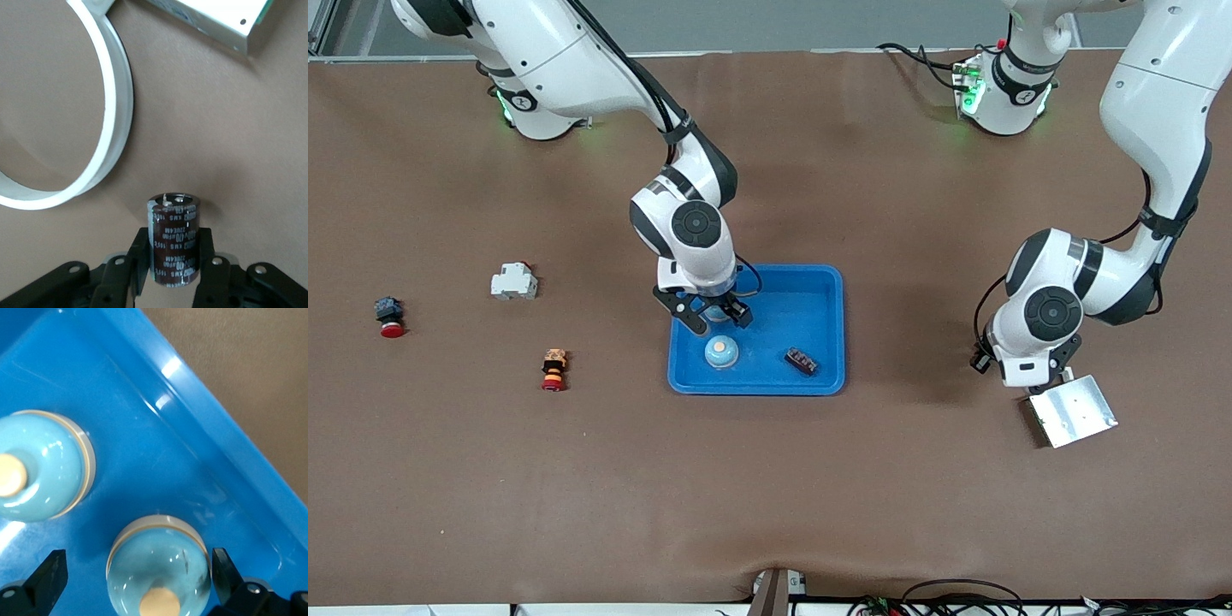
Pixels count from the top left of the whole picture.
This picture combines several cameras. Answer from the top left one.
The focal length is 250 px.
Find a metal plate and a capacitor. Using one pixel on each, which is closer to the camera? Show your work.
Metal plate: pixel (229, 22), depth ≈ 11.5 cm
Capacitor: pixel (173, 239), depth ≈ 13.5 cm
Comparison: 11.5 < 13.5
Closer to the camera: metal plate
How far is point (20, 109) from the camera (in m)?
0.194
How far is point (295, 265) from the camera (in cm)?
16.5
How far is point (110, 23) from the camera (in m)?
0.164
